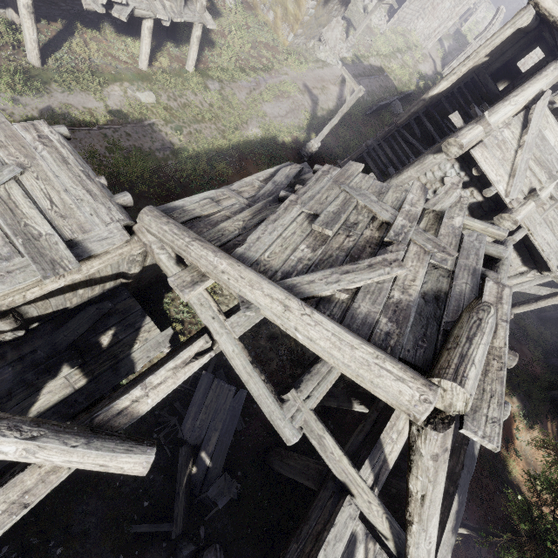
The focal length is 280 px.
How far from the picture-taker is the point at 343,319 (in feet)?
12.3

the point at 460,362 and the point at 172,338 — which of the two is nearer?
the point at 460,362

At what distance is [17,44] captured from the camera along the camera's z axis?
34.9ft

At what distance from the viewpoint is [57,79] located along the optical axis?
35.2 ft

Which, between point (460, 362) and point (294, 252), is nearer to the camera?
point (460, 362)

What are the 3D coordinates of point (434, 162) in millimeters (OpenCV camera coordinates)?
(4789, -3582, 8586)

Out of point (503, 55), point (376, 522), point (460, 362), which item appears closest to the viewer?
point (460, 362)

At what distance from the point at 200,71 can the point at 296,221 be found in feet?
49.4

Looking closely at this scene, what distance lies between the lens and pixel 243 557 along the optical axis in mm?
7180

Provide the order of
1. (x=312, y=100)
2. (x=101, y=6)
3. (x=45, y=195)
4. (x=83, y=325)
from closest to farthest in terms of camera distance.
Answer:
(x=45, y=195)
(x=83, y=325)
(x=101, y=6)
(x=312, y=100)

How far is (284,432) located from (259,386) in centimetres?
97

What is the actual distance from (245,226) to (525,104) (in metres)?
9.25

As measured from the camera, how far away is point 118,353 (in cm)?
672

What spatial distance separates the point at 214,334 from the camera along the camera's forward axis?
5016 mm

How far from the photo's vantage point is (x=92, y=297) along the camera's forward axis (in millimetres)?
6715

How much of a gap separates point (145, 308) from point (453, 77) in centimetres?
1462

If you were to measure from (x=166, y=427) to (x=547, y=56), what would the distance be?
20.9m

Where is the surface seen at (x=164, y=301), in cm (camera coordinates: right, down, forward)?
(-395, 77, 962)

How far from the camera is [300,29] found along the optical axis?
19.7 metres

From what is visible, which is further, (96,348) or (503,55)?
(503,55)

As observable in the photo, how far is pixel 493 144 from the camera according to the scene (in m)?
7.76

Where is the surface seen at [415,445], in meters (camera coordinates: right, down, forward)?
(1.55, 1.88, 3.16)

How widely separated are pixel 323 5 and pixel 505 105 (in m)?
18.4
